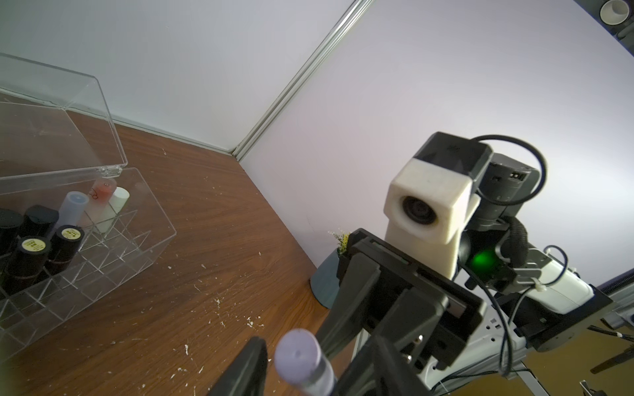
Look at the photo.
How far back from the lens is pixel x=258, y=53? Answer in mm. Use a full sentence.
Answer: The estimated depth of pixel x=258, y=53 from the camera is 597 mm.
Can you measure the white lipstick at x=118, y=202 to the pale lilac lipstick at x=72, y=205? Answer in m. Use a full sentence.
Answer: distance from the white lipstick at x=118, y=202 to the pale lilac lipstick at x=72, y=205 is roughly 0.049 m
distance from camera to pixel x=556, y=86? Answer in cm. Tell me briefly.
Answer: The distance between the lens and pixel x=556, y=86 is 54.9 cm.
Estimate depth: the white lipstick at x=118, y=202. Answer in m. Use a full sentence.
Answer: The white lipstick at x=118, y=202 has a depth from the camera of 0.275 m.
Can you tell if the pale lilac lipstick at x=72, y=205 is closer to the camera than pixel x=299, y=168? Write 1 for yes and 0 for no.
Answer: 1
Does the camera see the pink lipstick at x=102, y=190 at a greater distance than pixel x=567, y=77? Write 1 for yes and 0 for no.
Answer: 0
